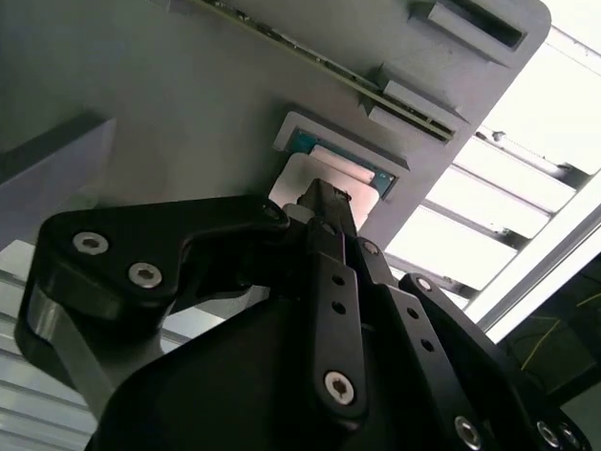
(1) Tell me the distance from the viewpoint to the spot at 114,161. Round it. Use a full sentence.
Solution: The depth at the spot at 114,161 is 7 inches.
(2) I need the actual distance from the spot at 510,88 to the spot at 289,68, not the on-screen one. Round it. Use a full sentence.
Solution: From the spot at 510,88 to the spot at 289,68 it is 4 inches.
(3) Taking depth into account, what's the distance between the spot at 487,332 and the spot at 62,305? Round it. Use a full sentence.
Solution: As the crow flies, the spot at 487,332 to the spot at 62,305 is 9 inches.
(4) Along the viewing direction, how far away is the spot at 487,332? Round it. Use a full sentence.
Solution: The estimated depth of the spot at 487,332 from the camera is 9 inches.
